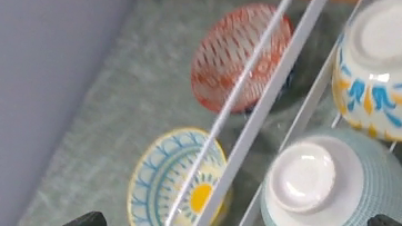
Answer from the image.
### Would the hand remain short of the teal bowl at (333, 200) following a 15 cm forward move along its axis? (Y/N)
N

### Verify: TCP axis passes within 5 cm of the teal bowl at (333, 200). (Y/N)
N

